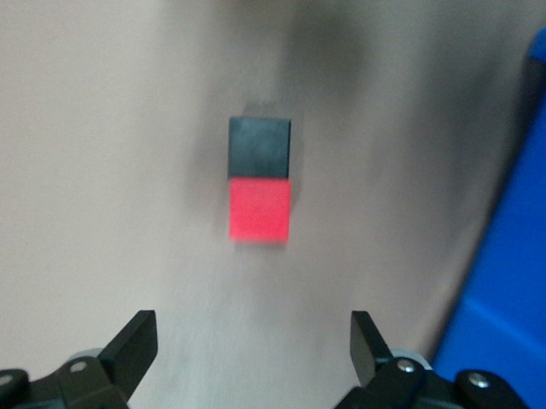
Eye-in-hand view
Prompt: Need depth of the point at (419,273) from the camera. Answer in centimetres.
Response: about 23.7 centimetres

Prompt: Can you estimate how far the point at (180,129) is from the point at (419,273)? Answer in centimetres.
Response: about 19.8 centimetres

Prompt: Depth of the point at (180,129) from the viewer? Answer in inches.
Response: about 9.0 inches

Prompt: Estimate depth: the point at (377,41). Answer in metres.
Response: about 0.220 metres

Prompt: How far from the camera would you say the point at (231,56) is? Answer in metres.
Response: about 0.222 metres

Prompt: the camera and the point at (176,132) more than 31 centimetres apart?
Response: nope

